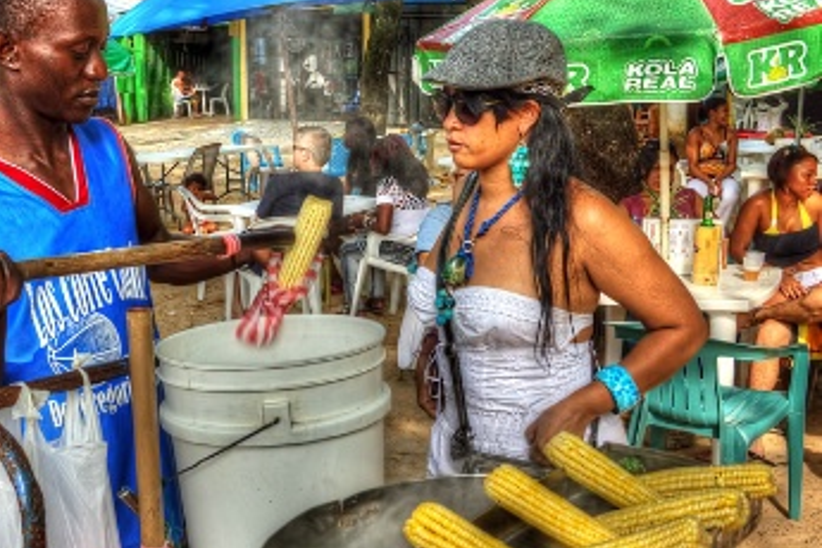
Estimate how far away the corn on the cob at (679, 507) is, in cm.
166.9
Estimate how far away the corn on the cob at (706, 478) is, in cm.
181.2
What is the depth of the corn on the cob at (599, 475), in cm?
183.2
